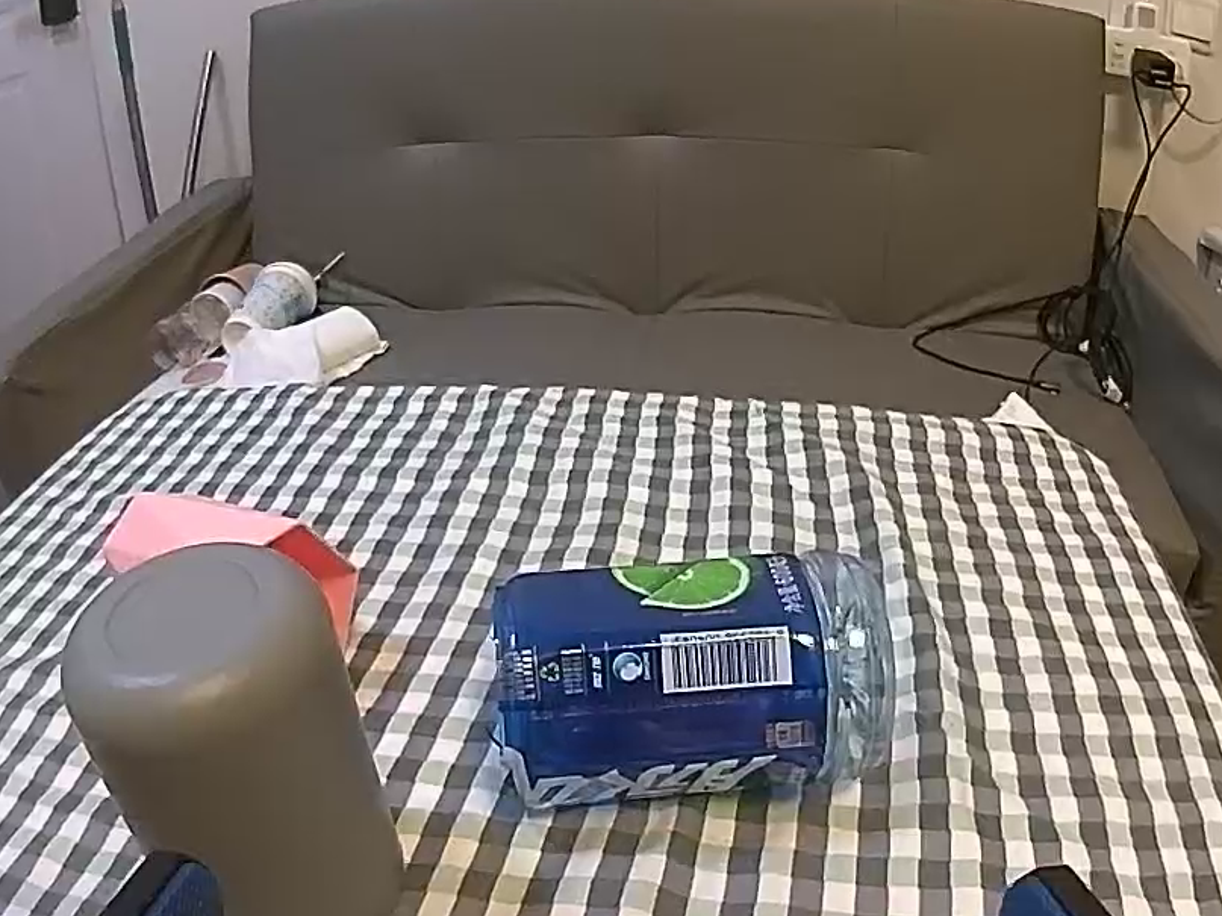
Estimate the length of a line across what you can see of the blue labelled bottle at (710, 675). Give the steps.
Real span ~ 10.7 cm
Edges: (499, 694), (891, 659)
Span in the image = sqrt((891 - 499)**2 + (694 - 659)**2) = 394 px
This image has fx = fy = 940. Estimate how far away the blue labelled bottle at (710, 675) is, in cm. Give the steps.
Distance = focal length * real span / span in the image = 940 * 10.7 / 394 = 25.5 cm
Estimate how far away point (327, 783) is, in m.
0.206
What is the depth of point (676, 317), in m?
1.129
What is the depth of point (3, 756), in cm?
29.0
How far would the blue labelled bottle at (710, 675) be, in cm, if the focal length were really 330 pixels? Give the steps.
Distance = focal length * real span / span in the image = 330 * 10.7 / 394 = 9.0 cm
